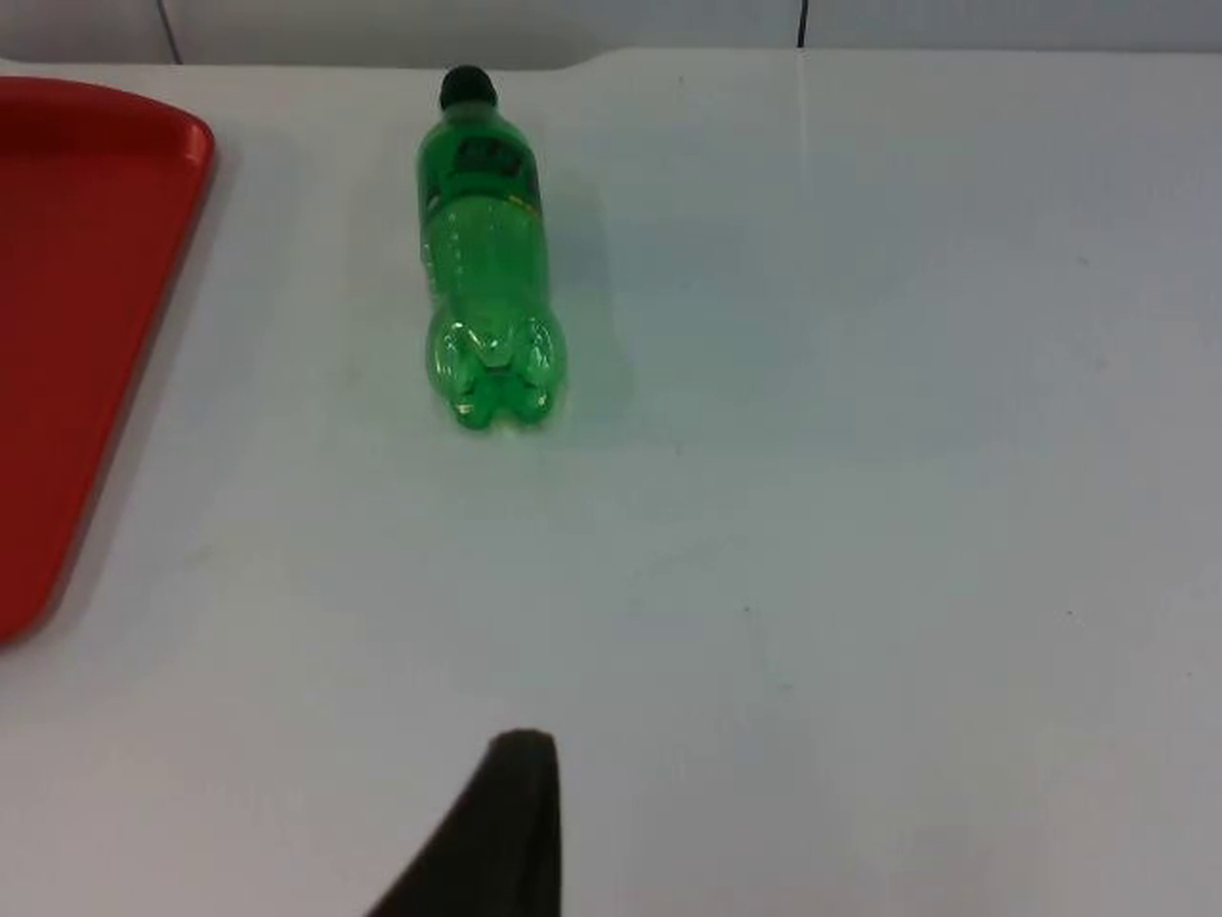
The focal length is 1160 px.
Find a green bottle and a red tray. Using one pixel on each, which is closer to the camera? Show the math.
Green bottle: at (493, 333), depth ≈ 49.6 cm
Red tray: at (104, 167), depth ≈ 65.0 cm
Compare the depths: 49.6 < 65.0
Closer to the camera: green bottle
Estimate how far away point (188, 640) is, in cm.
45.4
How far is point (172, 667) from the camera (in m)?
0.446
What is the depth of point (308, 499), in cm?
49.8
